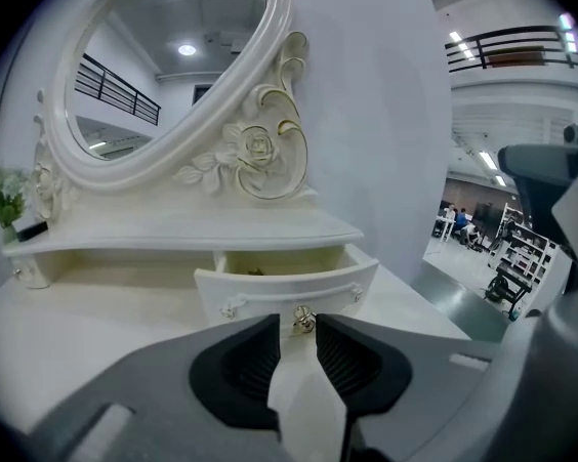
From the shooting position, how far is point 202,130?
0.19 meters

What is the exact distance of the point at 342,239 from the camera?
175 millimetres

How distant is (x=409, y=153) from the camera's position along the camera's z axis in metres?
0.34

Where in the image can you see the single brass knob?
[302, 320]

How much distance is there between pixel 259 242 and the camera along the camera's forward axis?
0.488 feet

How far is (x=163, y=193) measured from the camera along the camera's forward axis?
214 millimetres

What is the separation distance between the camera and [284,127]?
22.7 cm

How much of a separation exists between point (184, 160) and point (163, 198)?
0.233 feet

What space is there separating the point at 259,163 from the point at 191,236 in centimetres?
14.3

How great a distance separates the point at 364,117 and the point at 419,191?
29.7 cm

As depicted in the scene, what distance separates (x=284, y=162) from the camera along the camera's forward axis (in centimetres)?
24.7

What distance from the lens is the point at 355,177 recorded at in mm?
328

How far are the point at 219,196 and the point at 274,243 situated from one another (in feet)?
0.49

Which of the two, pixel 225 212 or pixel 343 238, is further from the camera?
pixel 225 212

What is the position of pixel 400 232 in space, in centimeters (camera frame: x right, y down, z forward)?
(35.1, -0.1, 42.1)

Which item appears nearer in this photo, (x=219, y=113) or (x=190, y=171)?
(x=219, y=113)

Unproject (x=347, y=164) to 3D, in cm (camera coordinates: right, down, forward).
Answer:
(12.7, -14.9, 31.4)
